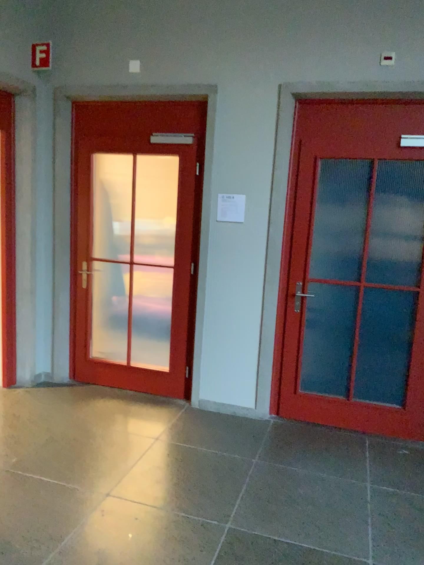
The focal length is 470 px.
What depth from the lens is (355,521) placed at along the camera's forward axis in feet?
8.04

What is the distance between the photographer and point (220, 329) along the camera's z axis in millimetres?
3648

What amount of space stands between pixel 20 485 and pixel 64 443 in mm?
480

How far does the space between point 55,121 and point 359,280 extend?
9.00ft

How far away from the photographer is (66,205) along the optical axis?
3990 mm

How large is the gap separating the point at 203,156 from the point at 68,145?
1.19 m

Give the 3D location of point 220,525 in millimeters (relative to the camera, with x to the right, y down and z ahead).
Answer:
(49, 1248, 2357)

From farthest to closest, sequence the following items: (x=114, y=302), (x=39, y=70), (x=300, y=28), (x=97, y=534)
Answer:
(x=114, y=302), (x=39, y=70), (x=300, y=28), (x=97, y=534)

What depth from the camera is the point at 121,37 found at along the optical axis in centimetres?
360

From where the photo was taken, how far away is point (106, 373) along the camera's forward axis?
405 cm

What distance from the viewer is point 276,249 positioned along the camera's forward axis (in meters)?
3.50

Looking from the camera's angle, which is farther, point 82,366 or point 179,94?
point 82,366

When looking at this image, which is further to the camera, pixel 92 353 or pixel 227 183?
pixel 92 353

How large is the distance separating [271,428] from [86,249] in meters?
2.08

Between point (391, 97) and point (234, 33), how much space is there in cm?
118

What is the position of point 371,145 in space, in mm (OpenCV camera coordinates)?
(1097, -897, 3227)

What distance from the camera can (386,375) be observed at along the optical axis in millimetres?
3398

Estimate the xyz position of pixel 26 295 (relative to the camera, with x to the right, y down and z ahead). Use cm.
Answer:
(-154, 16, 393)

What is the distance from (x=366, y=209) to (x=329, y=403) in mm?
1463

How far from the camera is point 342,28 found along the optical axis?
3.15 metres

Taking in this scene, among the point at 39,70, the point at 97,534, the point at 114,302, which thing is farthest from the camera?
the point at 114,302

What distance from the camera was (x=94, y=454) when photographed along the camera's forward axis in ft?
9.52

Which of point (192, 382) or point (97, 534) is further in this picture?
point (192, 382)
